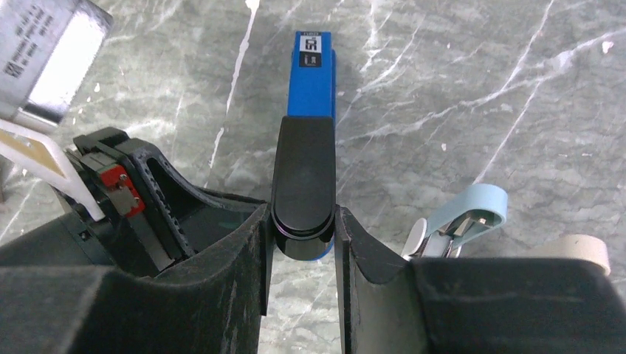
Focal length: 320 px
**Depth estimate for the spot at pixel (x=445, y=128), please. Give it in centimetres. Round it.**
Roughly 23 centimeters.

**How far away from the viewer does the spot at pixel (x=443, y=77) sit? Give it in centimetres. Round it.**
Roughly 24 centimeters.

**Verify: the spot at pixel (x=311, y=223) has smaller depth from the camera than the spot at pixel (x=215, y=224). Return a boolean.**
True

**Which is farther away in this picture, the spot at pixel (x=325, y=23) or the spot at pixel (x=458, y=237)?**
The spot at pixel (x=325, y=23).

